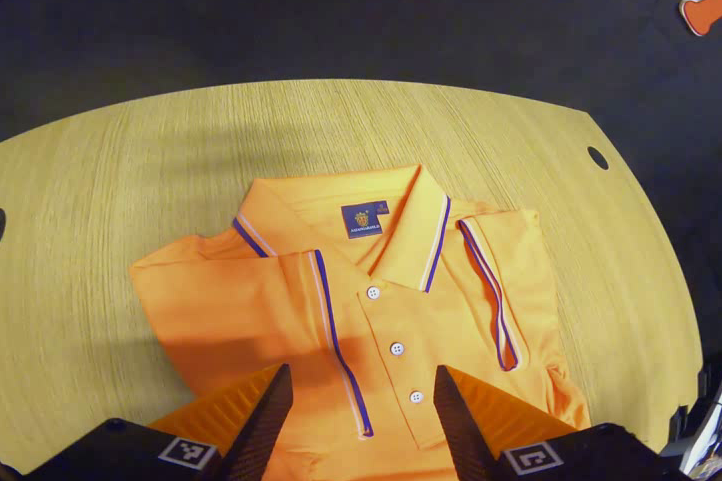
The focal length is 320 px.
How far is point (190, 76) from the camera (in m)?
0.26
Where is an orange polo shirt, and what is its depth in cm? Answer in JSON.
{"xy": [368, 281], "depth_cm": 23.5}
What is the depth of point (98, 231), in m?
0.19
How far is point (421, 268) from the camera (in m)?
0.25
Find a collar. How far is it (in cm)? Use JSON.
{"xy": [270, 226], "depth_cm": 23.4}
